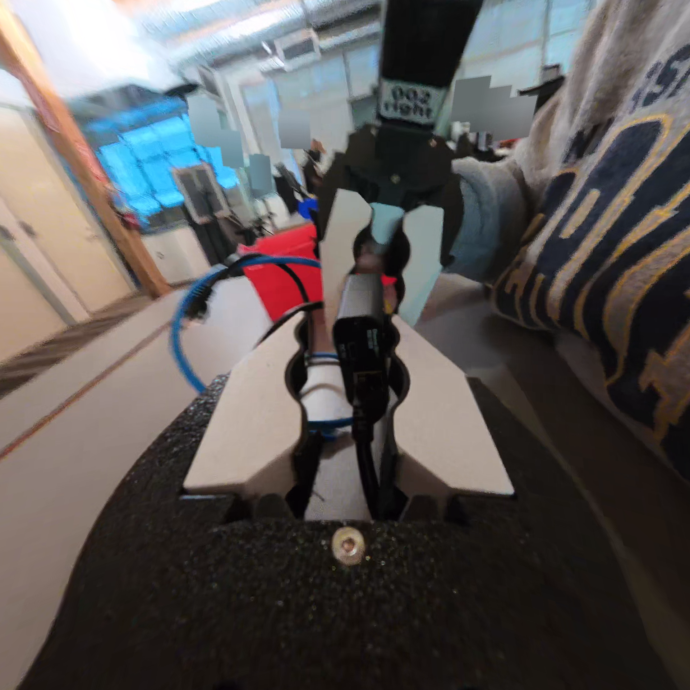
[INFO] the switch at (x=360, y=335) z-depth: 12.1 centimetres
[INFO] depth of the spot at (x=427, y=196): 19.6 centimetres
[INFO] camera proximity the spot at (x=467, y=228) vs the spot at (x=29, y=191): The spot at (x=467, y=228)
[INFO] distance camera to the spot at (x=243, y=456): 6.8 centimetres
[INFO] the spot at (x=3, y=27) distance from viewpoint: 229.9 centimetres
